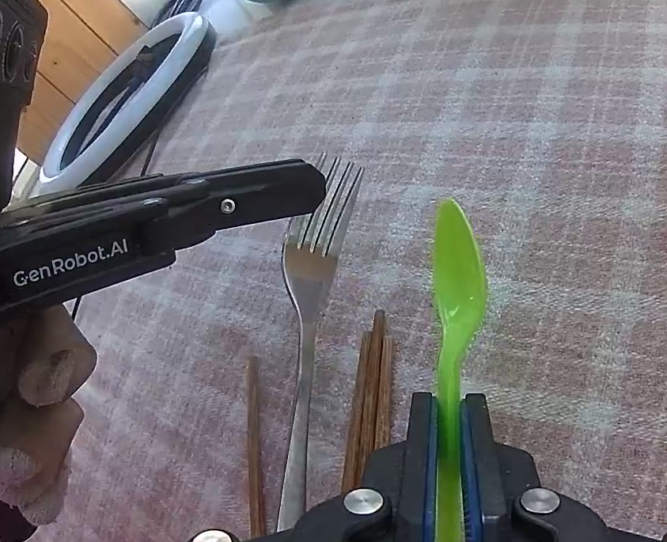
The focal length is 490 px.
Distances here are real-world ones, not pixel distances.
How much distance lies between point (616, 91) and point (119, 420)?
1.044 ft

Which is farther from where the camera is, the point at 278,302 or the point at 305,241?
the point at 278,302

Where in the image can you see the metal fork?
(309, 274)

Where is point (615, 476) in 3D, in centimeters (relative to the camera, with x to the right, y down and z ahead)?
(8.4, 6.5, 12.3)

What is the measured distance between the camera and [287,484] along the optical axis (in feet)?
0.610

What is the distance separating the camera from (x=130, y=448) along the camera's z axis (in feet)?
0.817

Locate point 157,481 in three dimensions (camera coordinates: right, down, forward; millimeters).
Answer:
(-96, 106, 227)

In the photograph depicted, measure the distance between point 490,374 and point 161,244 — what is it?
0.381 ft

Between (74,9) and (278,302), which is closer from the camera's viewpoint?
(278,302)

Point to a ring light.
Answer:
(127,100)

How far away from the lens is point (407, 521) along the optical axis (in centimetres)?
7.5

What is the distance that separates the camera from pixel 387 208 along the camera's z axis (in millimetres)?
221

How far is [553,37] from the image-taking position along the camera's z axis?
21.7 centimetres

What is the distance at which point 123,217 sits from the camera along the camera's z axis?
0.391 feet

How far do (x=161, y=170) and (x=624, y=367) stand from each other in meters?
0.348

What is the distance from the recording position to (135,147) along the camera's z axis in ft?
1.319

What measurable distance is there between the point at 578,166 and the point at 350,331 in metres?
0.117

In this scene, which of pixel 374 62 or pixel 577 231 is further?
pixel 374 62

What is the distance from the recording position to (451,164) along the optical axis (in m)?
0.213

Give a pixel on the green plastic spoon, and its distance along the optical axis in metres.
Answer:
(460, 267), 0.132 metres
